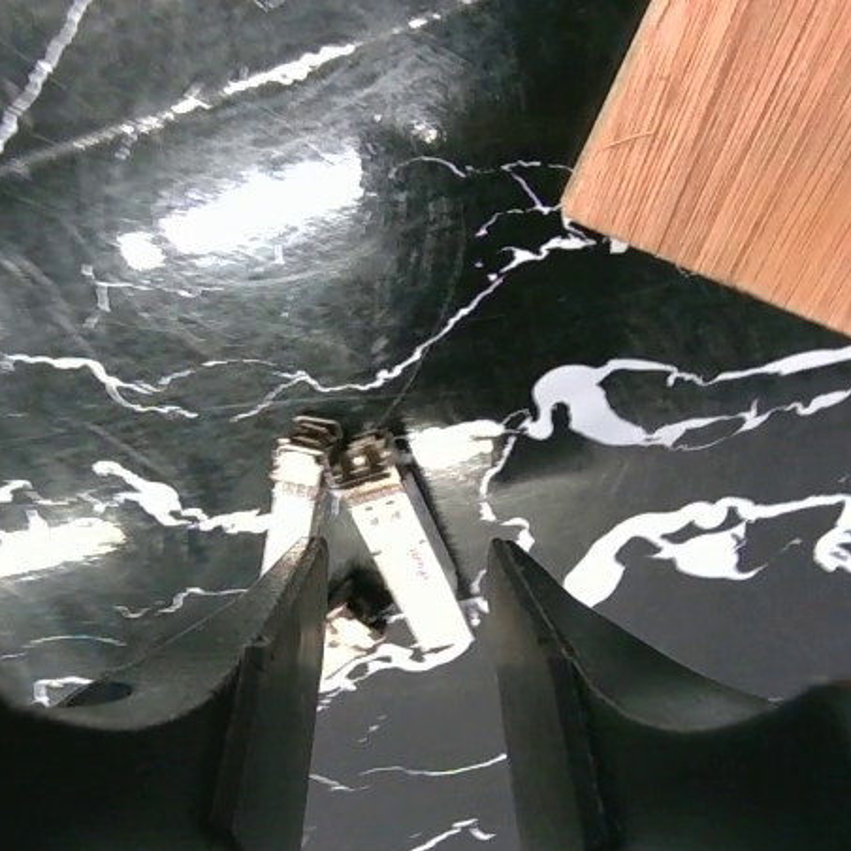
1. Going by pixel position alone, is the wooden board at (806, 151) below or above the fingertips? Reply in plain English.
In the camera image, the wooden board at (806, 151) is above the fingertips.
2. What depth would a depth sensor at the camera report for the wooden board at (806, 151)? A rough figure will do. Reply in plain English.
5 in from the camera.
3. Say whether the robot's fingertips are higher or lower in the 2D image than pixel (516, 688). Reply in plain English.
The robot's fingertips are higher in the 2D image.
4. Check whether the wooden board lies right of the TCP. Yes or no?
yes
